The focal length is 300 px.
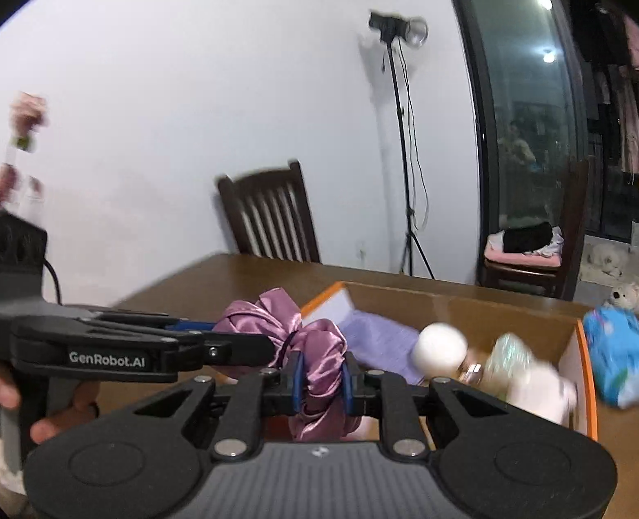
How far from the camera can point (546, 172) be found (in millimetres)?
1327

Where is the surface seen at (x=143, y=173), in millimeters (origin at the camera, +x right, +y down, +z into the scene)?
(-470, -239, 693)

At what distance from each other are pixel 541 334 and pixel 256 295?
490 mm

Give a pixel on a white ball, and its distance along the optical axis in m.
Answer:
[441, 350], 0.296 m

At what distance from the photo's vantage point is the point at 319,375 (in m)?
0.13

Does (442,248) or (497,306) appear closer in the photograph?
(497,306)

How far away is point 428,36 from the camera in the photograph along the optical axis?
50.16 inches

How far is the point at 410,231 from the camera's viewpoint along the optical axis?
1.66 meters

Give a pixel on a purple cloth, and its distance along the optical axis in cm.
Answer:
[382, 335], 34.9 cm

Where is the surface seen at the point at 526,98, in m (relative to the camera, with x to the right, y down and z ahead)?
(1.130, -0.925, 1.214)

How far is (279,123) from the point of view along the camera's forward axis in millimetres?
1081

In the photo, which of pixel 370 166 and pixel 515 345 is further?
pixel 370 166

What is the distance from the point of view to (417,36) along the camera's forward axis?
115.9 cm

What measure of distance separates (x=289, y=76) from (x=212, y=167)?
0.55 m

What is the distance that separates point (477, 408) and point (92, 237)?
31.94 inches

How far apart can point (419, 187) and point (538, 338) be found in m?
1.50

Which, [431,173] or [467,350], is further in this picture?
[431,173]

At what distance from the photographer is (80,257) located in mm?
575

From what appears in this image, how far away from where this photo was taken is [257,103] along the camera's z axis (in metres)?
0.98
